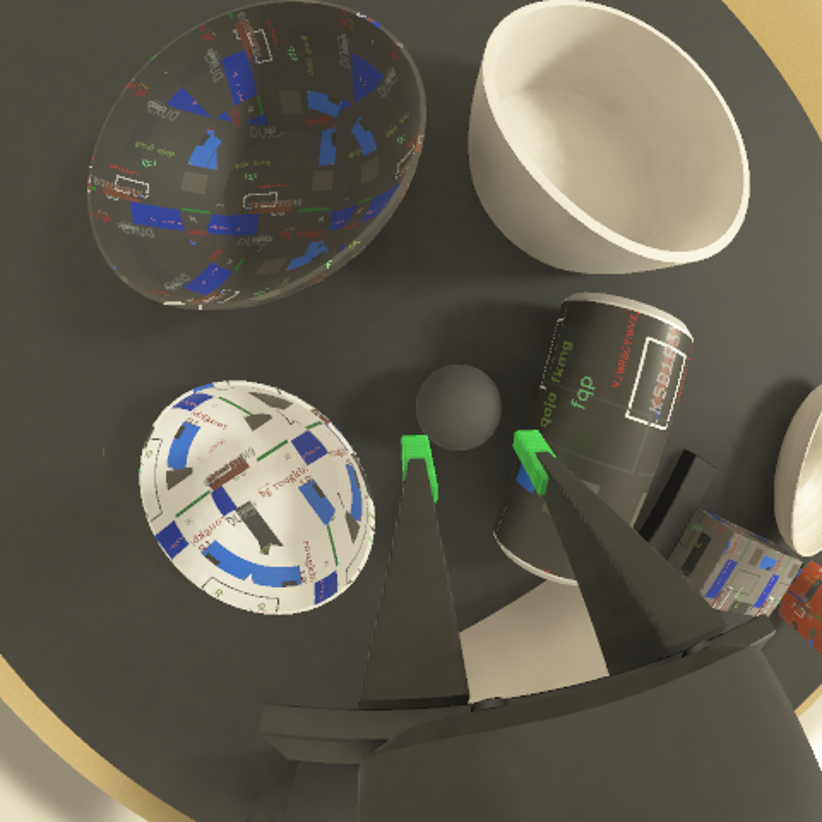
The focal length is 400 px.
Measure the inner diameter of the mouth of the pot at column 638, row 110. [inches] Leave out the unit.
4.6
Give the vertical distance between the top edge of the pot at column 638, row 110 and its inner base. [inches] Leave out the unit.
2.7
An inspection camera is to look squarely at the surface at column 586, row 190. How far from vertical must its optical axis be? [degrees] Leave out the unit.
0
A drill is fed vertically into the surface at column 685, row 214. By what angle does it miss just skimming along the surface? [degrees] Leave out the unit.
4
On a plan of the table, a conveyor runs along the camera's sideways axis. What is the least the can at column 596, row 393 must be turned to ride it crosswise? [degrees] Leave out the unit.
19
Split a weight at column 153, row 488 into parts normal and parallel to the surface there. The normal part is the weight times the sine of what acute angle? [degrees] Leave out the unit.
19
